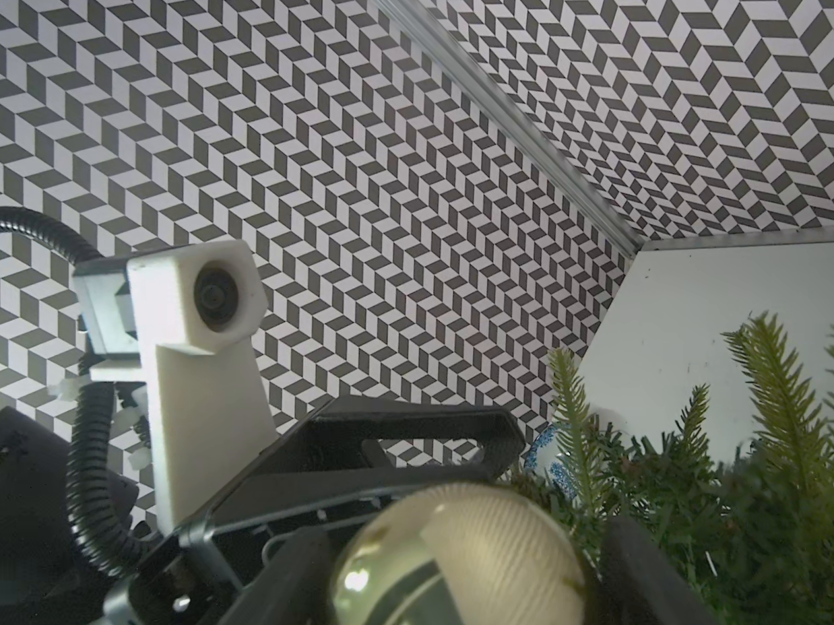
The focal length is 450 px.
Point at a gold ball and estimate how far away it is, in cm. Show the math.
Location: (461, 583)
Opposite edges: (332, 580), (591, 580)
Size in pixels = 591 − 332 = 259 px
True size ≈ 4.2 cm
Distance from the camera = focal length × true size ÷ size in pixels = 450 × 4.2 ÷ 259 = 7.3 cm
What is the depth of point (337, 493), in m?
0.13
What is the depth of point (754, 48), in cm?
41.7
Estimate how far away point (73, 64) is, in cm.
51.0
